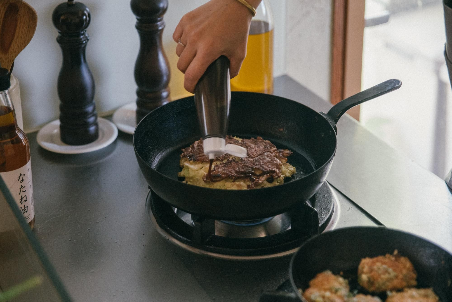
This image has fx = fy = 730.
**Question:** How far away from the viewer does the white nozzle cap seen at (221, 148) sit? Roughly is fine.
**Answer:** Looks like 87 cm.

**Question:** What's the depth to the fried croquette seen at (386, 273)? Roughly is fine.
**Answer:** The fried croquette seen at (386, 273) sits about 77 cm away.

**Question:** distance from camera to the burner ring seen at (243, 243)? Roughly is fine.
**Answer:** It's roughly 92 cm from the lens.

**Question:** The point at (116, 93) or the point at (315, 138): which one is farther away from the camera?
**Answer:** It's the point at (116, 93).

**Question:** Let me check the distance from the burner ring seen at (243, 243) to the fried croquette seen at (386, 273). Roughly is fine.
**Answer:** Best guess: 21 cm.

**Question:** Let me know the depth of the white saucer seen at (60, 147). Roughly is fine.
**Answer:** It's about 116 cm away.

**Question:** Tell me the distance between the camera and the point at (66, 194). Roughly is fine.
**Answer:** Its depth is about 106 cm.

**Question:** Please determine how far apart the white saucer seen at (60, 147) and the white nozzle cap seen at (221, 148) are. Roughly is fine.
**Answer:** That's roughly 39 cm.

